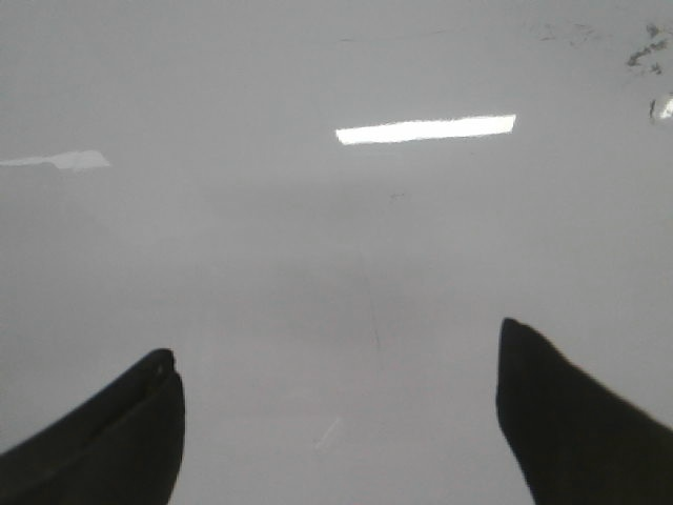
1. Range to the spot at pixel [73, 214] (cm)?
36.4 cm
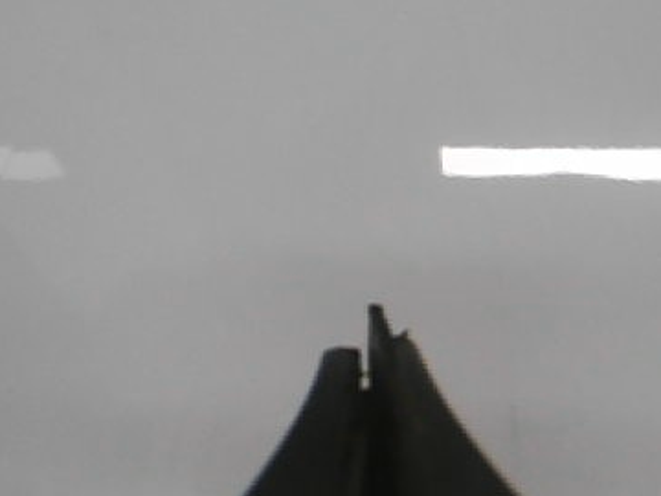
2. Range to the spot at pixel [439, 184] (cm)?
34.9 cm
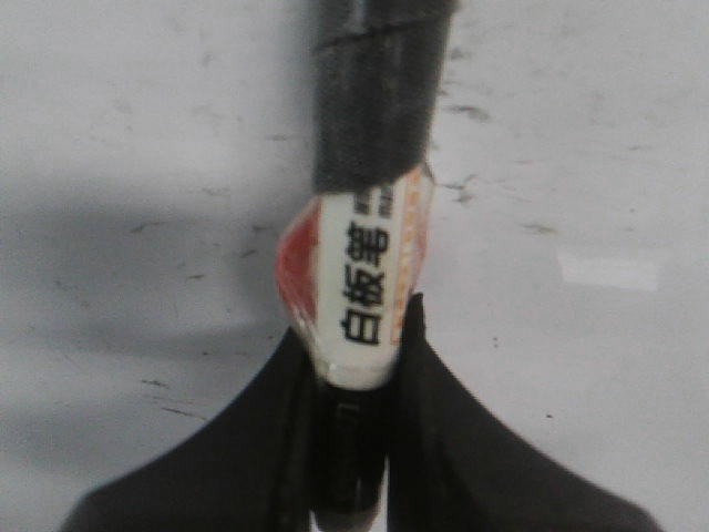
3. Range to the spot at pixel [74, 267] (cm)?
13.1 cm
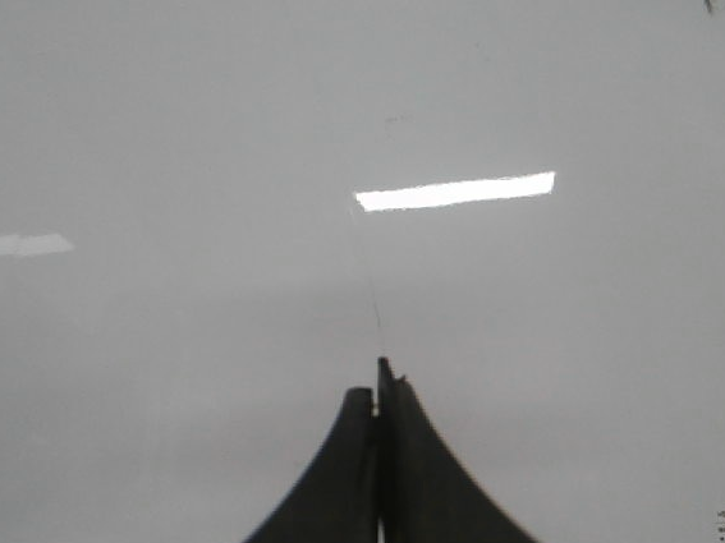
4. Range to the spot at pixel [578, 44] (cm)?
31.1 cm
